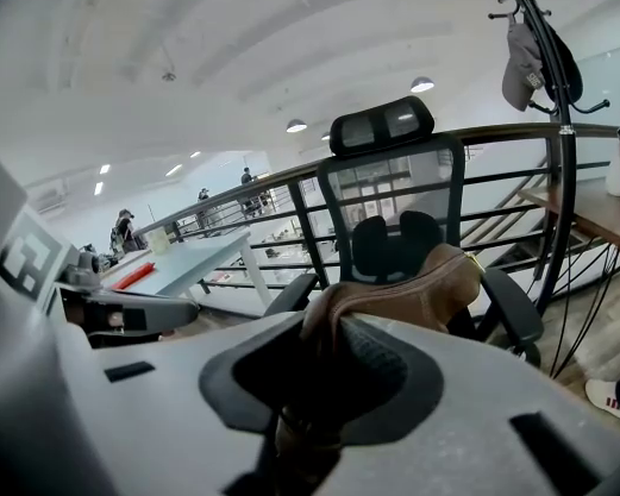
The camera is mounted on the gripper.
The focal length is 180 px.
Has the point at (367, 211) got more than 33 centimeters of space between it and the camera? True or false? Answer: True.
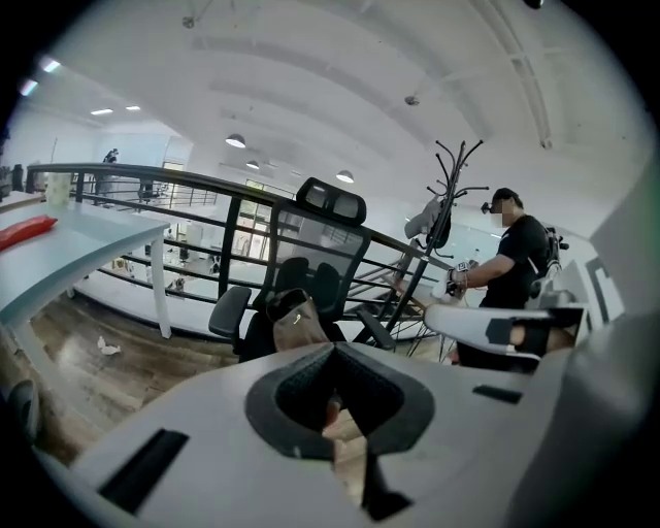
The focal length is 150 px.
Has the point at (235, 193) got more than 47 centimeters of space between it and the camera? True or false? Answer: True.
